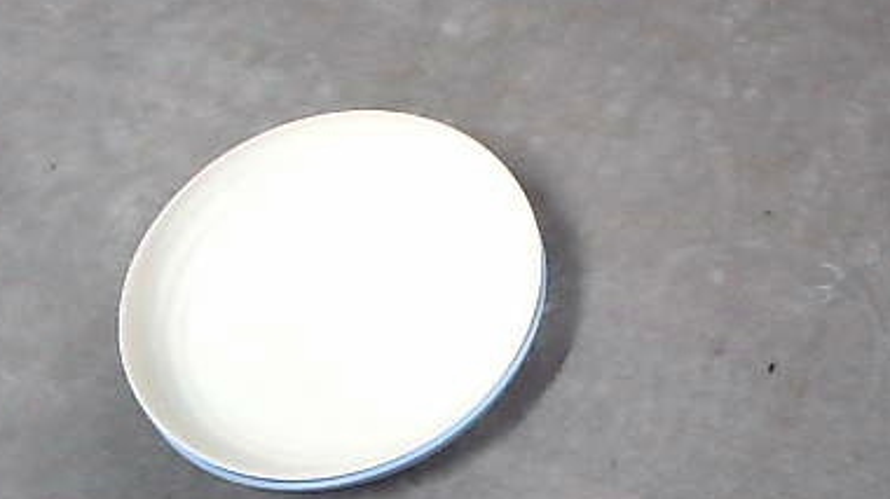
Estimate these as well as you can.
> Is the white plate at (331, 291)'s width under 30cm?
yep
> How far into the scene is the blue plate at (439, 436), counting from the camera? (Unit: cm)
44.4cm
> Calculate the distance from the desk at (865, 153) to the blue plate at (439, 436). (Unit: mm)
250mm
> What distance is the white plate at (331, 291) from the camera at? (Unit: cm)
51.3cm
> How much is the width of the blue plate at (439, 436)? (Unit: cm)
20.0cm
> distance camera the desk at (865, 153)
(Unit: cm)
51.1cm
